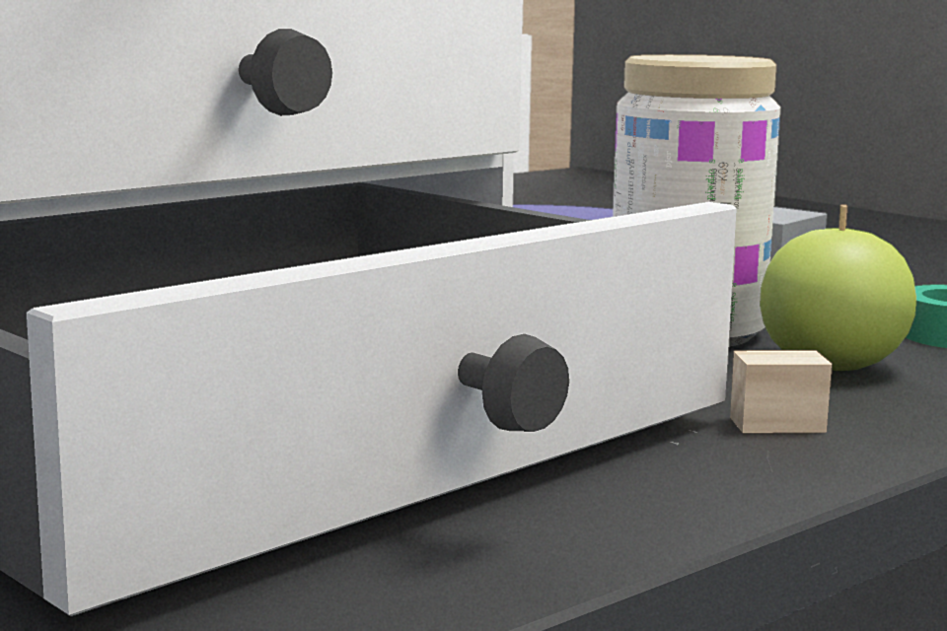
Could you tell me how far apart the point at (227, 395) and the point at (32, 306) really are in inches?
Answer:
7.9 inches
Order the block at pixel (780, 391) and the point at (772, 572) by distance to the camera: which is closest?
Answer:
The point at (772, 572)
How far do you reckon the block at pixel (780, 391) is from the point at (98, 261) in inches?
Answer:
10.2 inches
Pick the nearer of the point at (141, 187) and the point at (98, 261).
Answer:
The point at (141, 187)
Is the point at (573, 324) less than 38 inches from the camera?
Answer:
Yep
